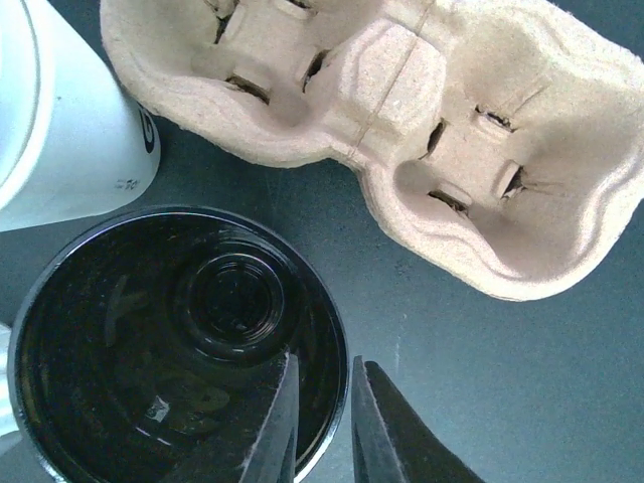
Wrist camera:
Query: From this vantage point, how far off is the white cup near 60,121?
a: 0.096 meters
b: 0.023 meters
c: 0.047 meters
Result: a
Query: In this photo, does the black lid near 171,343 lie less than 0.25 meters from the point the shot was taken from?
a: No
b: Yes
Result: b
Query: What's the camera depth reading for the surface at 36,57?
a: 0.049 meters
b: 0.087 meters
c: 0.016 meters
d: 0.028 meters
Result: b
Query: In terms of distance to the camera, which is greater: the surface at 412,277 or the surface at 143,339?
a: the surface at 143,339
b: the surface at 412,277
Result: b
